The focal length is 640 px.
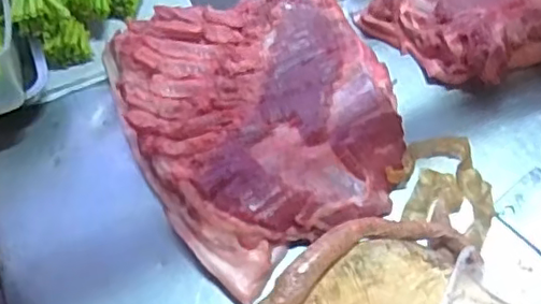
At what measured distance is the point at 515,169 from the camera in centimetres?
80.1

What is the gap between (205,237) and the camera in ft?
2.428

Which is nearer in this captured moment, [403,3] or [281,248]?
[281,248]

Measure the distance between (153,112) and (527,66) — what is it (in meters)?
0.508

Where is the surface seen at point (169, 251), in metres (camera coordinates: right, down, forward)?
(-0.114, 0.114, 0.758)

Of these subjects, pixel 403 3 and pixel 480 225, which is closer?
pixel 480 225

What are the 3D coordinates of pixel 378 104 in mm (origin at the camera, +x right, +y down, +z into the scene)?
(137, -60, 802)

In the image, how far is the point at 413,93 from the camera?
87.1cm

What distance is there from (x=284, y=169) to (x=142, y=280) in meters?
0.202

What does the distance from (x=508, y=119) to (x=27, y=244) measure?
0.622 metres

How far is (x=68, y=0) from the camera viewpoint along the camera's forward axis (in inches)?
35.56

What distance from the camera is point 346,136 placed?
777 mm

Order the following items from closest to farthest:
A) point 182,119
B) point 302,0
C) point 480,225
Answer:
1. point 480,225
2. point 182,119
3. point 302,0

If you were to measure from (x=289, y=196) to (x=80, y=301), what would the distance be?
25.5cm

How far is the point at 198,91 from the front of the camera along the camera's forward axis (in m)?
0.830

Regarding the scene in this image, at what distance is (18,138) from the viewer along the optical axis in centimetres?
87.3

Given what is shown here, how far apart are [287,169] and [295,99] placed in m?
0.098

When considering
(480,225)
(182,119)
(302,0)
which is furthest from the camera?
(302,0)

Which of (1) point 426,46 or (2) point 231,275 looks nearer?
(2) point 231,275

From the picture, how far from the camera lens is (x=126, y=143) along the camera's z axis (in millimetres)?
854

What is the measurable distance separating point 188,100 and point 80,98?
0.174 m

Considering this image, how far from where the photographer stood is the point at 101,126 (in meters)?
0.877

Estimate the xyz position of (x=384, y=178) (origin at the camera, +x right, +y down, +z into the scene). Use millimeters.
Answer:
(139, 33, 773)
